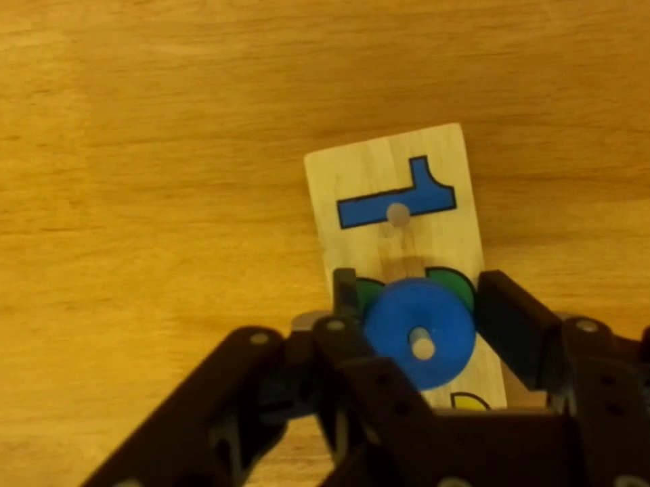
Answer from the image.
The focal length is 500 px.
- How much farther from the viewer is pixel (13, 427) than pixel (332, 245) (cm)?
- Approx. 3.0 cm.
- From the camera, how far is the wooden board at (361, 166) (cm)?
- Approx. 17.6 cm.
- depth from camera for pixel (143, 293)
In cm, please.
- Approx. 19.7 cm.
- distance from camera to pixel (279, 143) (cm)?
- Approx. 18.5 cm.
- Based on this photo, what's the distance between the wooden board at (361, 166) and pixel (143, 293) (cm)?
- Approx. 9.9 cm.
